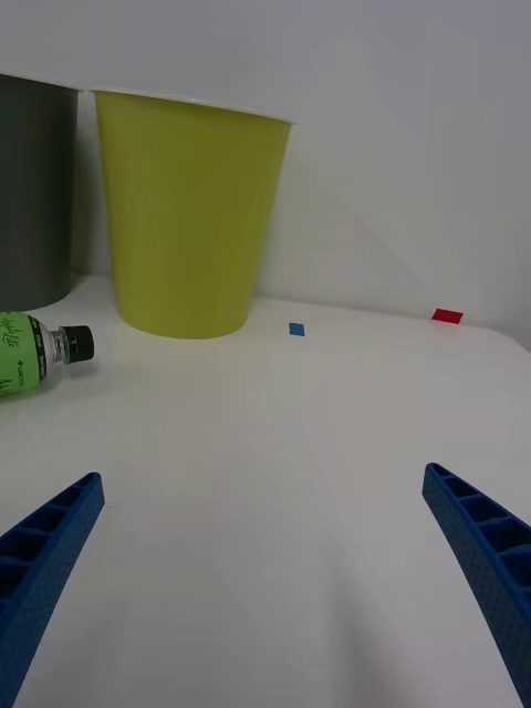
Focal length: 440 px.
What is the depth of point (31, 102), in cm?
38.9
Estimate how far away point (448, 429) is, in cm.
39.9
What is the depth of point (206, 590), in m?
0.226
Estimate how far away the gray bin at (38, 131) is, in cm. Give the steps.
True span ≈ 22.7 cm
Edges: (38, 82), (38, 306)
Span in the image = 306 − 82 = 224 px
Depth = focal length × true span ÷ span in the image = 440 × 22.7 ÷ 224 = 44.6 cm
